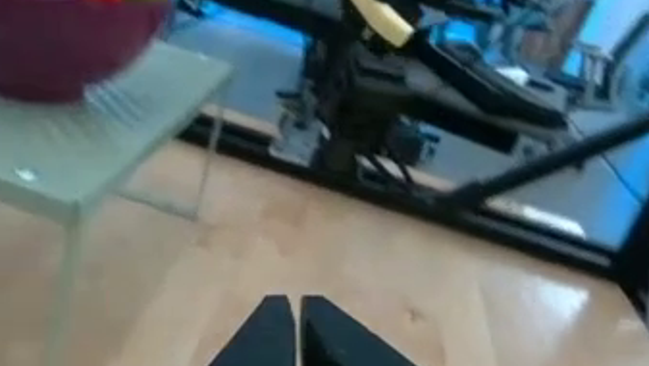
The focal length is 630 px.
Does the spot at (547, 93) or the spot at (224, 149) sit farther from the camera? spot at (547, 93)
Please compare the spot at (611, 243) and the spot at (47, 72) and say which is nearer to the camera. spot at (47, 72)
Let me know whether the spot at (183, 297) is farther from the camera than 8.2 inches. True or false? True.
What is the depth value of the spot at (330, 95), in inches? 29.8
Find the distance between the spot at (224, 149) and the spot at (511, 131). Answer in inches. 22.3
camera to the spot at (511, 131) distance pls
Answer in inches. 44.1
